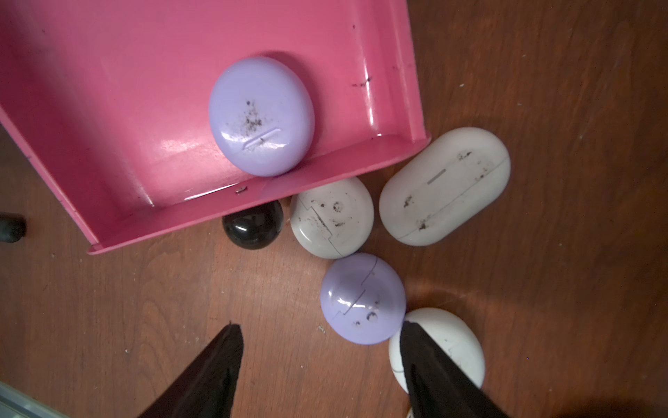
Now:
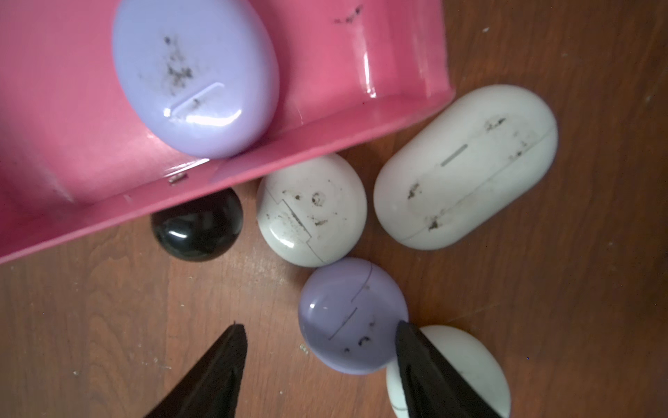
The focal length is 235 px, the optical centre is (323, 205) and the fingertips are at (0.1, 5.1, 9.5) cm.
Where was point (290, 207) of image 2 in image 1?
[317, 212]
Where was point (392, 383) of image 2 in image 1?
[394, 354]
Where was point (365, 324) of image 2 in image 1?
[372, 302]
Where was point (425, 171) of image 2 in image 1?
[416, 187]
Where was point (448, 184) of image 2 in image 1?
[433, 197]
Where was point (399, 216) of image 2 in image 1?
[397, 220]
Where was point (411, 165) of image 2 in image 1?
[406, 183]
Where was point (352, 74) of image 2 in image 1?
[365, 119]
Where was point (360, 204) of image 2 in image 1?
[369, 211]
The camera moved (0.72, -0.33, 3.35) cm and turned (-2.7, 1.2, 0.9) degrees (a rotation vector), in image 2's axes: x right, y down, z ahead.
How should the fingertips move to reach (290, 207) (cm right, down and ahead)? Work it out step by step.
In image 1: (317, 212)
Lens distortion: small
Without the rotation = (317, 212) rotated by (2.7, -1.2, -0.9) degrees = (312, 201)
Disparity in x = 312 − 290 = 22 px
Pixels from centre = 312 − 323 = -11 px
Depth = (focal length × move right − pixels from centre × move ahead) / disparity = (235 × 0.72 − (-11) × 3.35) / 22 = (169.2 − (-36.85)) / 22 = 206.05 / 22 = 9.4 cm
Right of the camera = (x − centre x) × depth / focal length = (290 − 323) × 9.4 / 235 = -1.3 cm
Down from the camera = (y − centre y) × depth / focal length = (207 − 205) × 9.4 / 235 = 0.1 cm
From the fingertips = (right, down, depth) − fingertips = (-1.3, 0.1, 9.4) − (0.1, 5.1, 9.5) = (-1.4, -5.0, -0.1) cm
Is that point where the fingertips would close? no
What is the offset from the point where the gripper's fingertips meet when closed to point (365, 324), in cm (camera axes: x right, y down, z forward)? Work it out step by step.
In image 1: (372, 302)
Lens distortion: small
Without the rotation = (372, 302) rotated by (2.7, -1.2, -0.9) degrees = (367, 288)
Disparity in y = 288 − 324 = -36 px
Pixels from centre = 288 − 205 = 83 px
Depth = (focal length × move down − pixels from centre × move ahead) / disparity = (235 × (-0.33) − 83 × 3.35) / (-36) = (-77.55 − 278.05) / (-36) = -355.6 / (-36) = 9.9 cm
Right of the camera ≈ 1.8 cm
Down from the camera ≈ 4.7 cm
From the fingertips = (right, down, depth) − fingertips = (1.8, 4.7, 9.9) − (0.1, 5.1, 9.5) = (1.7, -0.4, 0.4) cm
Is that point where the fingertips would close? maybe
